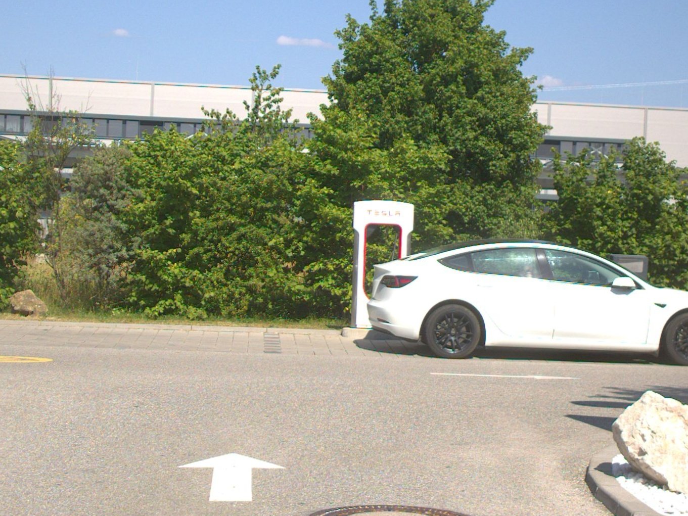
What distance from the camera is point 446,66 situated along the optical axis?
91.6 feet

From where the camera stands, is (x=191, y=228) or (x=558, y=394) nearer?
(x=558, y=394)

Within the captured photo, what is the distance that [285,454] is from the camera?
10108 mm

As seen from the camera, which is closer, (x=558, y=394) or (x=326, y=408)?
(x=326, y=408)

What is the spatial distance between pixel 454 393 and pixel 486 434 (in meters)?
3.04

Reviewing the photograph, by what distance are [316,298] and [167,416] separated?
13.7 m

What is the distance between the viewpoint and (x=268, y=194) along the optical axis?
25.4 meters

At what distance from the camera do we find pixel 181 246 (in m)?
25.6

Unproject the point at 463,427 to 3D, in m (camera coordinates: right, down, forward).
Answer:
(0.80, 1.13, 11.66)

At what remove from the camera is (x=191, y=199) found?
81.5 ft

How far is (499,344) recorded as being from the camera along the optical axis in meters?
20.6

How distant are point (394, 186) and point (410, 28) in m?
5.17

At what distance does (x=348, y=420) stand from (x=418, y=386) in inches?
128

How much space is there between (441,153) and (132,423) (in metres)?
14.4

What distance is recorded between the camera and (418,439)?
10954 millimetres

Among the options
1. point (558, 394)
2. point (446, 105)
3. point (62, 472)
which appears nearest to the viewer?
point (62, 472)

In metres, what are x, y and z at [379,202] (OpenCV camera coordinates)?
(0.48, -0.73, 23.02)

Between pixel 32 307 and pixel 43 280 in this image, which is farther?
pixel 43 280

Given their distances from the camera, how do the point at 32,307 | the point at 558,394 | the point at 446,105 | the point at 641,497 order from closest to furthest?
the point at 641,497 < the point at 558,394 < the point at 32,307 < the point at 446,105

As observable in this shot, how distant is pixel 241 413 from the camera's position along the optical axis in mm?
12098

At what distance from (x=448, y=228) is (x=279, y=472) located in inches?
632

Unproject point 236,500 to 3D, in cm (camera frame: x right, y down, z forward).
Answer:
(-53, 119, 854)

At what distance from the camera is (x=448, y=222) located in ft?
84.1
